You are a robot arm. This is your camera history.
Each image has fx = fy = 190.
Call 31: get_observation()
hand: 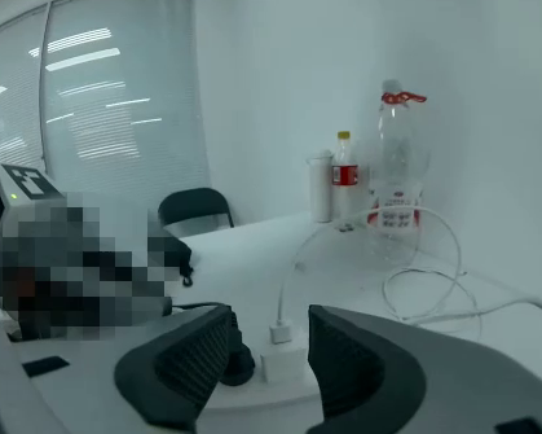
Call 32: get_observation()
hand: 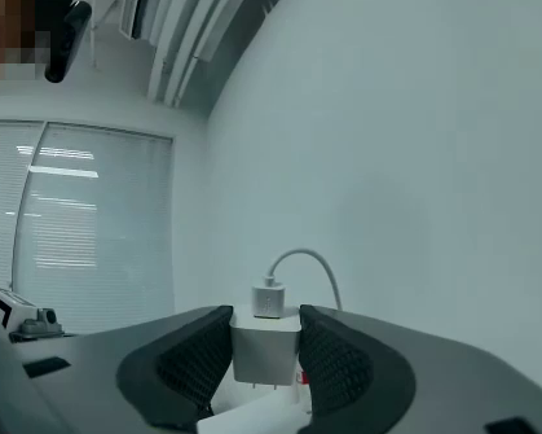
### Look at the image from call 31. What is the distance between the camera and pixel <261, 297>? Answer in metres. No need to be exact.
approximately 0.29 meters

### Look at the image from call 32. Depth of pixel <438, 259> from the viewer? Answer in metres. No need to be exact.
approximately 0.30 meters

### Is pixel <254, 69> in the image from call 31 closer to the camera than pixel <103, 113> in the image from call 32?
yes

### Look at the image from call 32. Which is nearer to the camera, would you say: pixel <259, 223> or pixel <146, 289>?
pixel <259, 223>

